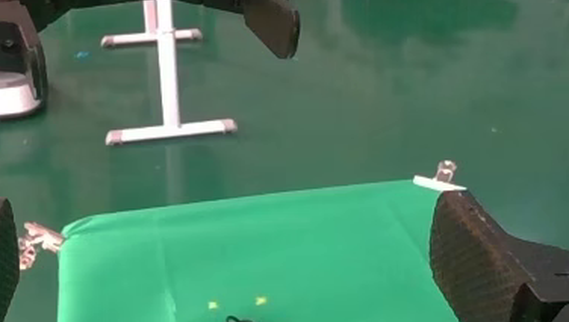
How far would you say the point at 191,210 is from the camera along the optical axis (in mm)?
986

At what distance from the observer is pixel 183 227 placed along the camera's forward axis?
0.950 meters

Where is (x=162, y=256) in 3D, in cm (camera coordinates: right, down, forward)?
(-16.9, 13.1, 89.4)

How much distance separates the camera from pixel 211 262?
88.8cm

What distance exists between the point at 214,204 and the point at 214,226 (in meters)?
0.055

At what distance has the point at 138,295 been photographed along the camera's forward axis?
82.4 centimetres

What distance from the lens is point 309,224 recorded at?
0.975m

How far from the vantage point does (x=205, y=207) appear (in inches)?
39.09

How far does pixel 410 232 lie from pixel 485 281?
859 mm

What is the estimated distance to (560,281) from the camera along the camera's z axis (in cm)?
12.0

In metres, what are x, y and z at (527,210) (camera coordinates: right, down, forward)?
(0.610, 0.130, 1.798)

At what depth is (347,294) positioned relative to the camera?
2.799 ft

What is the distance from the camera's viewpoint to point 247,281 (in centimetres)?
86.2

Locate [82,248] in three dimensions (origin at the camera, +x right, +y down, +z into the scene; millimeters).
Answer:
(-284, 123, 894)
